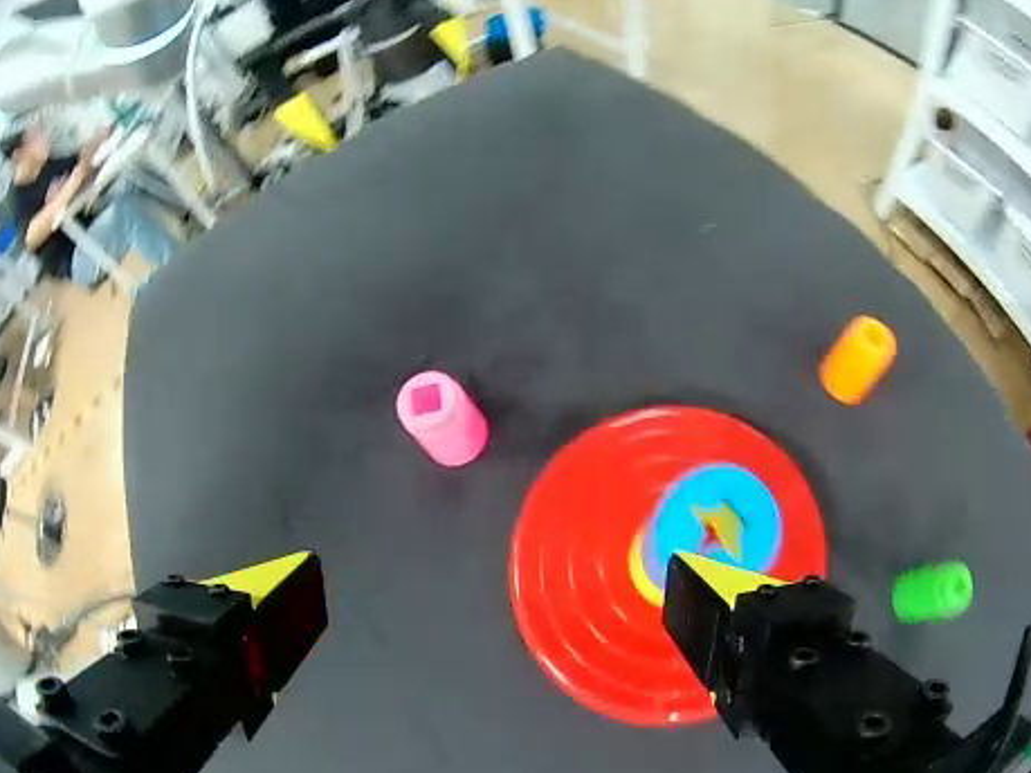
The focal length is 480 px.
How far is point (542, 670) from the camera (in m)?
0.222
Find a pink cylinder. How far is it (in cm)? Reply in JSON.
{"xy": [439, 414], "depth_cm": 24.4}
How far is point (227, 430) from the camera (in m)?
0.338
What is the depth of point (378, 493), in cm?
28.7
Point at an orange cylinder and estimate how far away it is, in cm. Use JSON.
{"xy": [854, 365], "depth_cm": 22.4}
